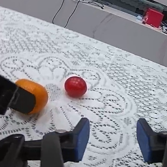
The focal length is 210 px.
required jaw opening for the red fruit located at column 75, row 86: 33 millimetres
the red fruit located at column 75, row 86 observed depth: 283 millimetres
